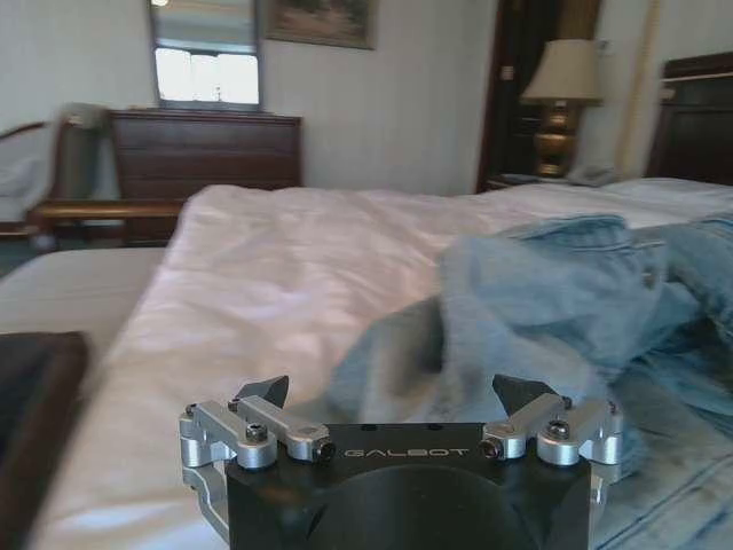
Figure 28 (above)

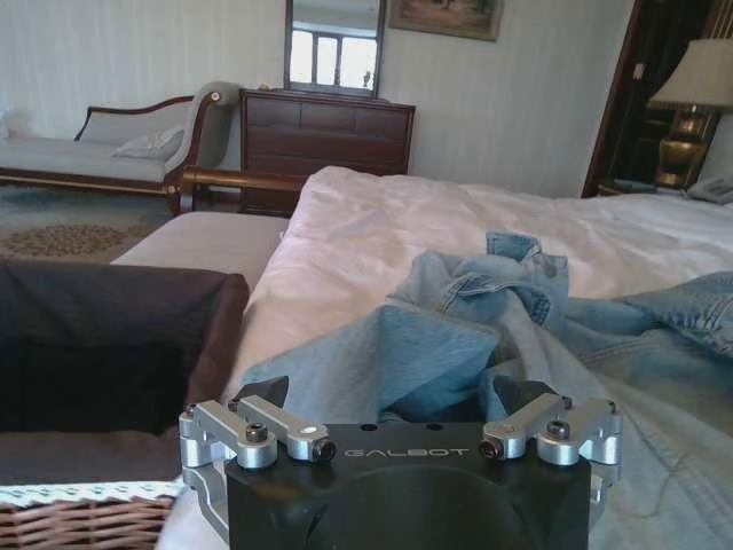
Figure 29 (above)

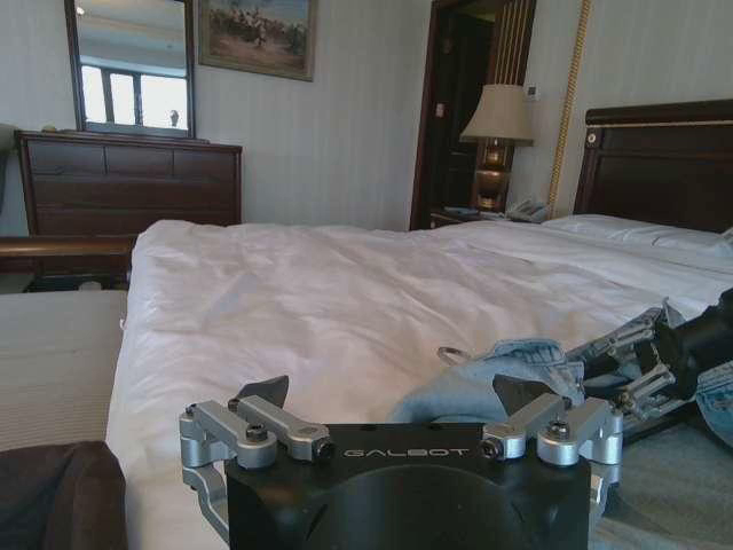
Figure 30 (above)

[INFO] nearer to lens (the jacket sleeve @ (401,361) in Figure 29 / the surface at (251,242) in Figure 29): the jacket sleeve @ (401,361) in Figure 29
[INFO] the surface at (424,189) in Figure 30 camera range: 3.85m
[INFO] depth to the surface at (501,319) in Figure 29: 0.44m
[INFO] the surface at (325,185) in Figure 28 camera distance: 3.59m
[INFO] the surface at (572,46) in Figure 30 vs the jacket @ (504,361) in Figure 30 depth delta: 2.02m
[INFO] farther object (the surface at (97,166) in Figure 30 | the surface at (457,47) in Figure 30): the surface at (457,47) in Figure 30
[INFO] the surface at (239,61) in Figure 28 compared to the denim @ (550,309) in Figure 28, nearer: the denim @ (550,309) in Figure 28
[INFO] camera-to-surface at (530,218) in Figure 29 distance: 1.29m
